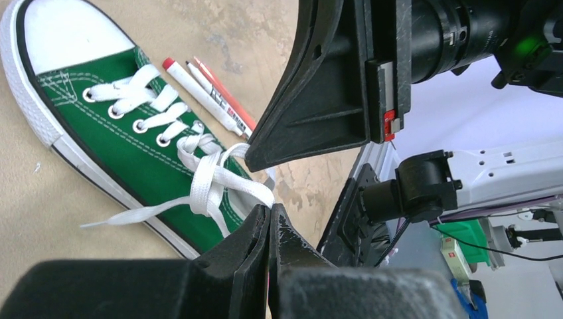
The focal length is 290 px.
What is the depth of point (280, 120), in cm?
17.3
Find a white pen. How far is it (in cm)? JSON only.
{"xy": [176, 71], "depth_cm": 27.5}
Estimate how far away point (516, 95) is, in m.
0.556
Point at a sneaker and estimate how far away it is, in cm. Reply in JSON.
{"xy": [108, 115], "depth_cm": 18.3}
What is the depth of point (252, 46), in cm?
40.3
